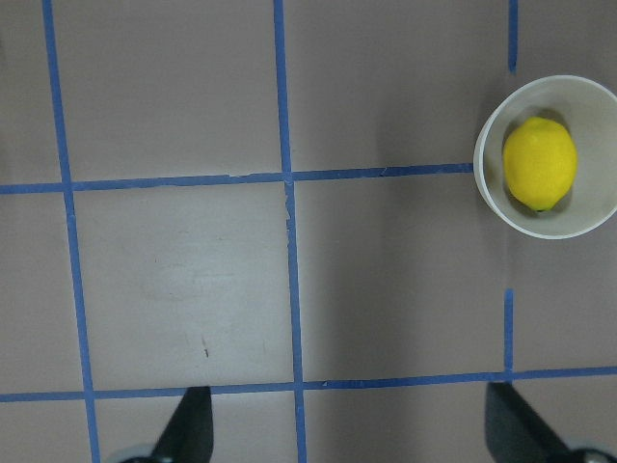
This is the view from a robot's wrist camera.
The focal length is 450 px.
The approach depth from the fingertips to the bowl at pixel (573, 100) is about 12.0 inches.
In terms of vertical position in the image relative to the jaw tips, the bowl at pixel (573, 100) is further up.
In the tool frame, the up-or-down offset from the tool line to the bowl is 6.1 inches up.
